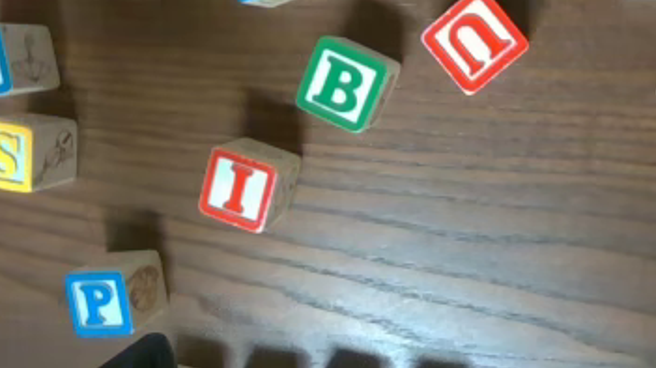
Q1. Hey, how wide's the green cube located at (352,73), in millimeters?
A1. approx. 32 millimeters

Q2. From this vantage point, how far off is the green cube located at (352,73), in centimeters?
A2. approx. 23.7 centimeters

